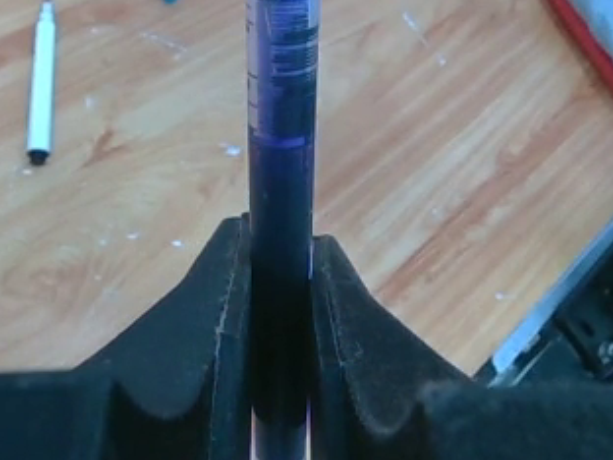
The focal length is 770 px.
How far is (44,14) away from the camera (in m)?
0.355

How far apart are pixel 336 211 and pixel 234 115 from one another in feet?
0.241

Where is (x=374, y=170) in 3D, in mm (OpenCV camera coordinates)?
(37, -34, 425)

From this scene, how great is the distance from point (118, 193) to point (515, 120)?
0.261m

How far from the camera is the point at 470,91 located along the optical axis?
0.476 m

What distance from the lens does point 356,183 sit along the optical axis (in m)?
0.416

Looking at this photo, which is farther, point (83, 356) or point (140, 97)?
point (140, 97)

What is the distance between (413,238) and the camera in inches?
16.66

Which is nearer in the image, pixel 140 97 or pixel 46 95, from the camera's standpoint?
pixel 46 95

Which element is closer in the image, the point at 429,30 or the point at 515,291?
the point at 515,291

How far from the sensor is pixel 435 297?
0.419 m

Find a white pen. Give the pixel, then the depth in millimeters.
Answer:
[42, 77], 345 millimeters

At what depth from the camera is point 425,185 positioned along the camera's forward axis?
0.437 metres

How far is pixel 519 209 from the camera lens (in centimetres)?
46.5

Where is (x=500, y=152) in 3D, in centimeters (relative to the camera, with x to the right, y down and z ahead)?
(11.8, -4.8, 47.2)

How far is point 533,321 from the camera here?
17.56 inches

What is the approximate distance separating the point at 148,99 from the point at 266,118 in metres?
0.283

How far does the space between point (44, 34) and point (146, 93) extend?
0.182 feet
